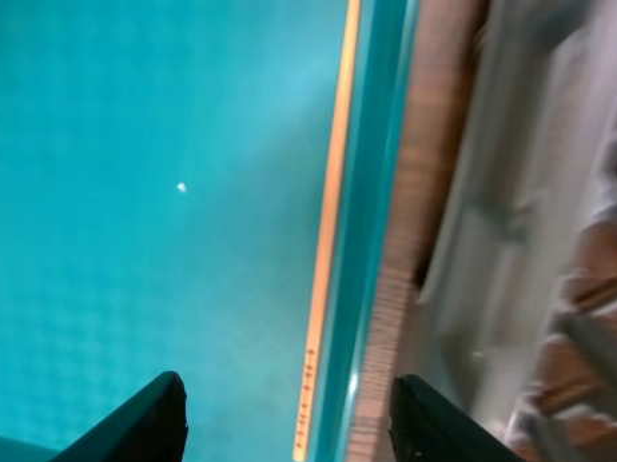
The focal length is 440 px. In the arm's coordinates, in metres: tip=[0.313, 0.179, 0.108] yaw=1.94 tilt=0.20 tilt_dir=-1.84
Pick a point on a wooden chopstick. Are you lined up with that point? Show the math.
Wooden chopstick: at (329, 212)
Where the gripper would land: (328, 237)
Offset right in the image: about 0.000 m
Offset up in the image: about 0.012 m
Image right, in the arm's axes = (cos(yaw), sin(yaw)) = (cos(1.94), sin(1.94)) = (-0.361, 0.933)
Image up, in the arm's axes = (-sin(yaw), cos(yaw)) = (-0.933, -0.361)
Move = offset right * image right + offset up * image up = 0.000 * (-0.361, 0.933) + 0.012 * (-0.933, -0.361) = (-0.011, -0.004) m
Goal = tip + move = (0.313, 0.179) + (-0.011, -0.004) = (0.302, 0.175) m
Distance to move = sqrt((-0.011)^2 + (-0.004)^2) = 0.012 m
Lined up (within 0.02 m)? 0.012 < 0.02, so yes
